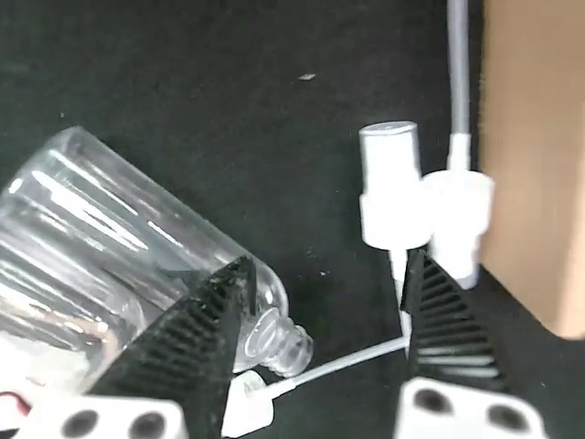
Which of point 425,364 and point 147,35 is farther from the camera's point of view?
point 147,35

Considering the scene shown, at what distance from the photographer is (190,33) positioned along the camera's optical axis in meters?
0.14

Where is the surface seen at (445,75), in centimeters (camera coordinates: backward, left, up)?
(-14.8, -5.6, 5.0)

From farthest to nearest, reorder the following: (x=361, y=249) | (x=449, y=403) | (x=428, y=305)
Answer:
(x=361, y=249) → (x=428, y=305) → (x=449, y=403)

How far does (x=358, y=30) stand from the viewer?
0.462 ft

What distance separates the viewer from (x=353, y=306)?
182mm

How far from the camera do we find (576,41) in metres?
0.11

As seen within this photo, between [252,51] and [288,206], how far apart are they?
0.188 feet

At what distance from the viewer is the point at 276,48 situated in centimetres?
14.1

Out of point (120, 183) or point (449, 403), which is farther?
point (120, 183)

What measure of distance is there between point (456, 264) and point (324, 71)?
8.7cm

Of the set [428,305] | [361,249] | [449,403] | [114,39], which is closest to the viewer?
[449,403]

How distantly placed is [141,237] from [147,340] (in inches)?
2.45

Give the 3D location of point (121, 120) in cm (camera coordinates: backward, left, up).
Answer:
(-14.6, 5.8, 3.4)

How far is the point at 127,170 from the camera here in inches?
5.88

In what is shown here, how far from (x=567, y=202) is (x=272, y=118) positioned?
9.5 centimetres

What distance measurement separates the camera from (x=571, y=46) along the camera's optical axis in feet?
0.36

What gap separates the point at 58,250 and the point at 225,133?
0.235 ft

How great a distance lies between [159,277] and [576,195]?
0.445 feet

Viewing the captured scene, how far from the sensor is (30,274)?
14.8 cm

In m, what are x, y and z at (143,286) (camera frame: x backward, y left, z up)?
(-0.155, 0.054, -0.026)

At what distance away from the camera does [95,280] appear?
5.99 inches

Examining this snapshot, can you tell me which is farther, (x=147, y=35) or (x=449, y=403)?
(x=147, y=35)
